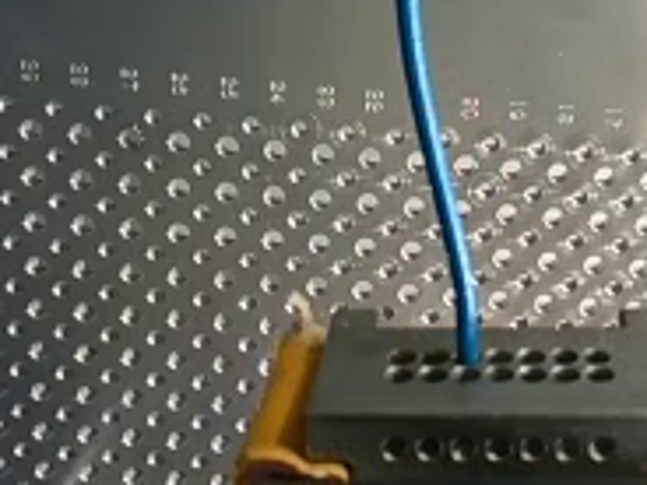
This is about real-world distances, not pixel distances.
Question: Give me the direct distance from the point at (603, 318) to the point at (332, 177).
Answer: Roughly 13.4 cm

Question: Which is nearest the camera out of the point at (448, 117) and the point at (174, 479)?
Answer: The point at (448, 117)

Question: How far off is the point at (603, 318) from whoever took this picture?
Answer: Roughly 45.7 cm

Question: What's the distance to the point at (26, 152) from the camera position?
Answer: Roughly 46.6 cm

